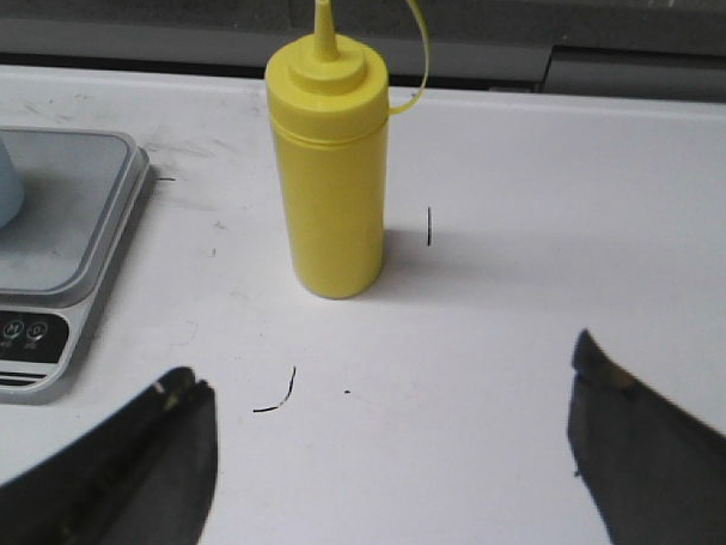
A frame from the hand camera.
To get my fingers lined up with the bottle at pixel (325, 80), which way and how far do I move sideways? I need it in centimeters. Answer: Left 2.7 centimeters
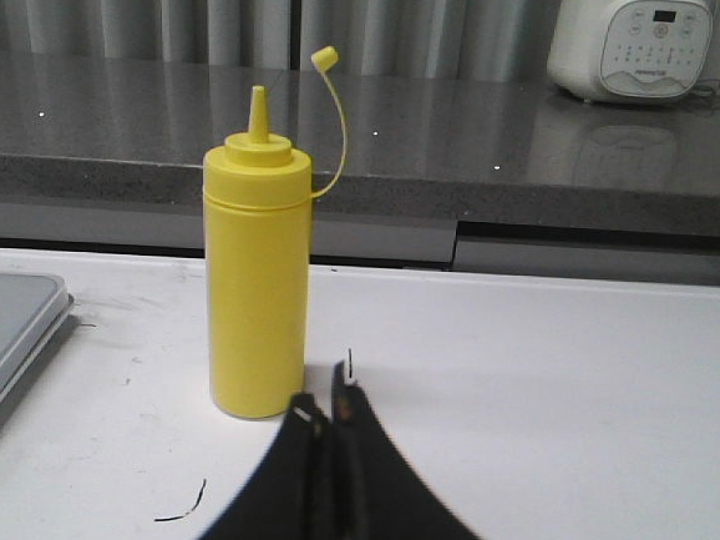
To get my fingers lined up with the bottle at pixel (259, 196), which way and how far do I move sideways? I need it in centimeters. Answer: Left 3.5 centimeters
